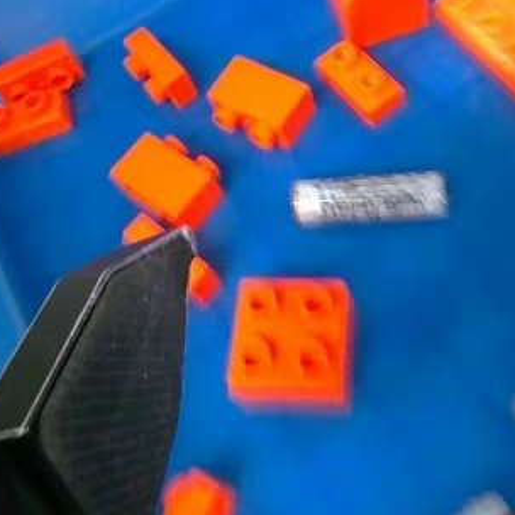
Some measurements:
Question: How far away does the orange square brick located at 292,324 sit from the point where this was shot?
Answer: ~18.4 centimeters

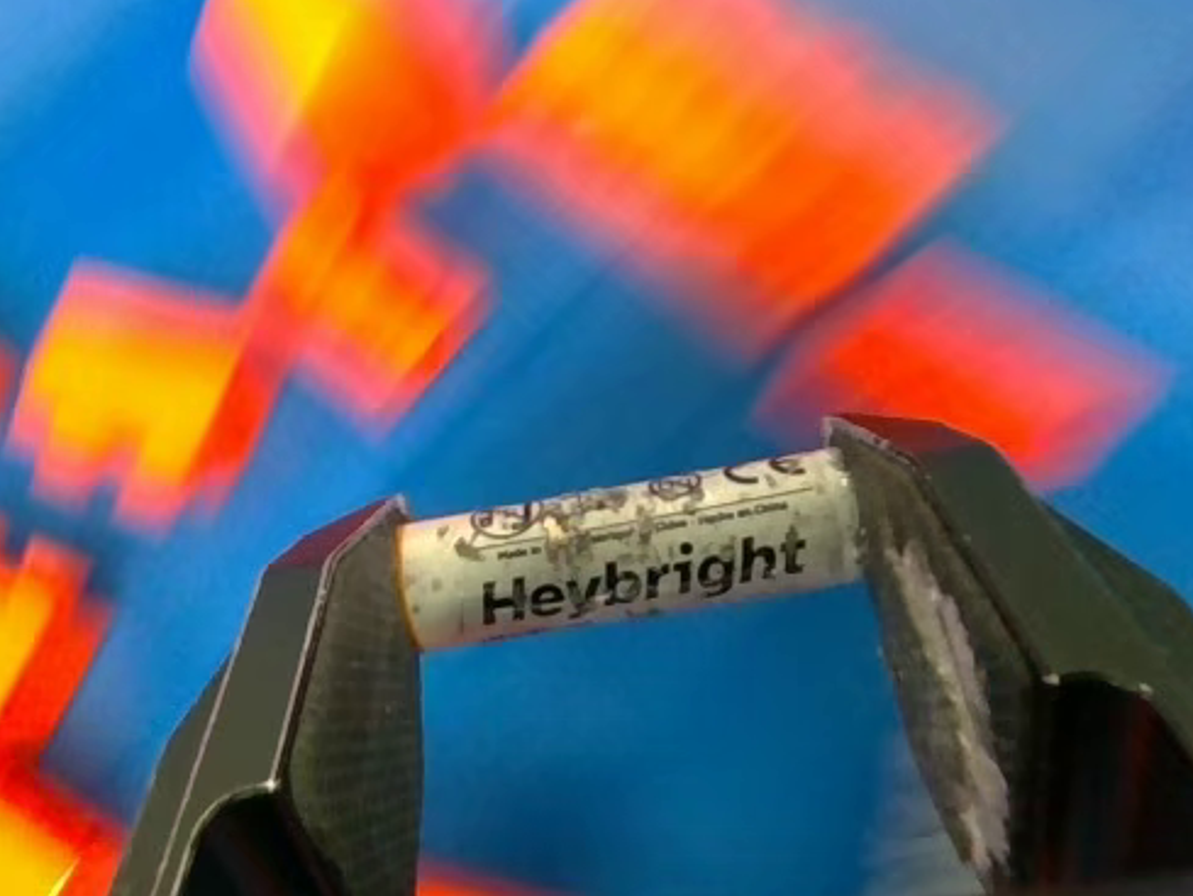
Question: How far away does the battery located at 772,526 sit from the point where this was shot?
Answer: ~9.4 centimeters

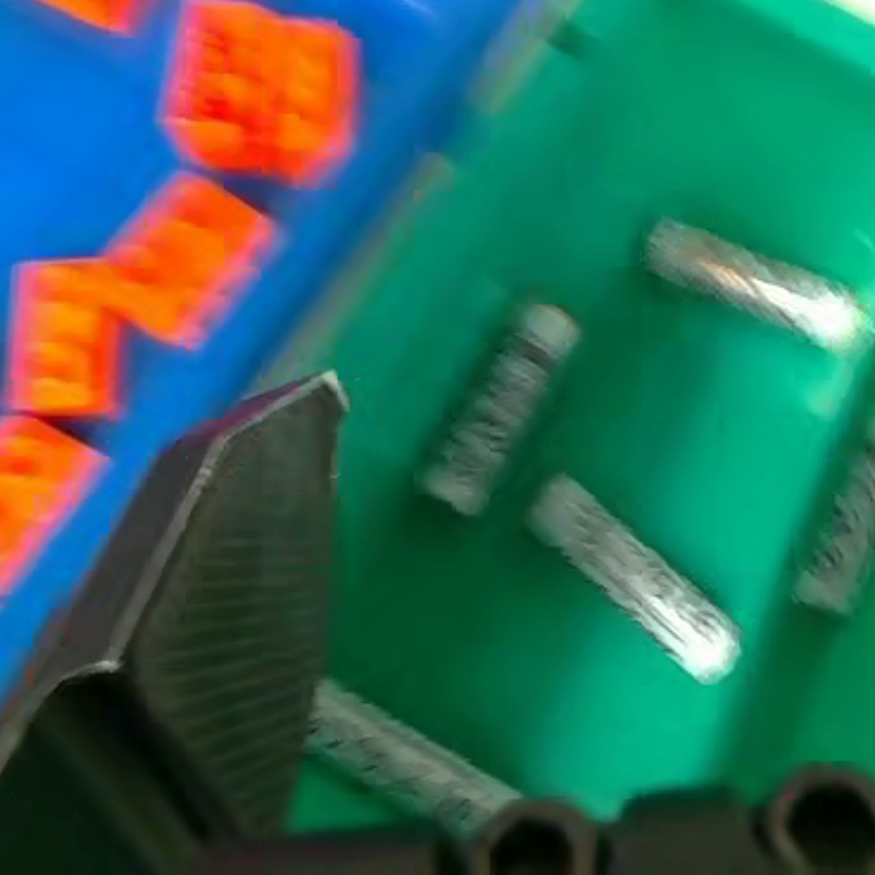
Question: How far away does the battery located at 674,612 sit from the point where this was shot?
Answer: ~20.0 centimeters

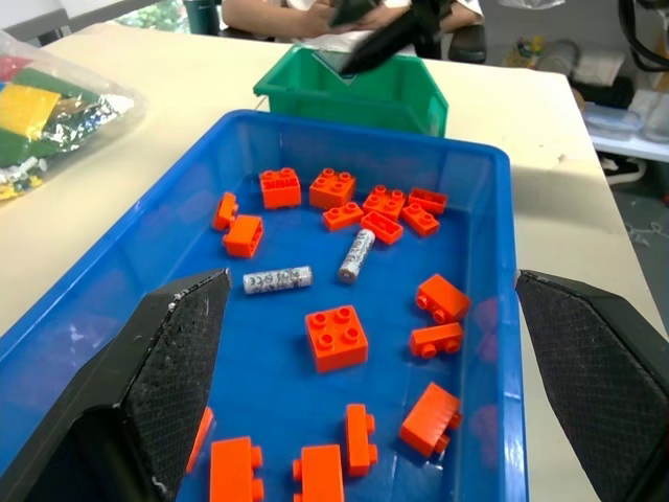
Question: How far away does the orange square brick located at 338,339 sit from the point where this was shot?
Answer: ~24.2 centimeters

